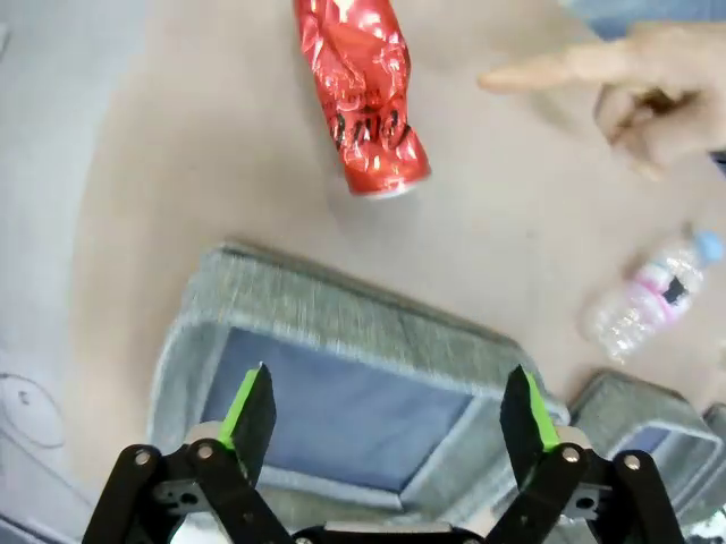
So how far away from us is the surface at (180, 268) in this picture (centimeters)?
27 cm.

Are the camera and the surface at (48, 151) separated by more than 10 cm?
Yes.

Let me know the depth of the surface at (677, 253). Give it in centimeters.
31 cm.

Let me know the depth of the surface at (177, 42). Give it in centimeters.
21 cm.

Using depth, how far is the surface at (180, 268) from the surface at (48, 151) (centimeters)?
14 cm.

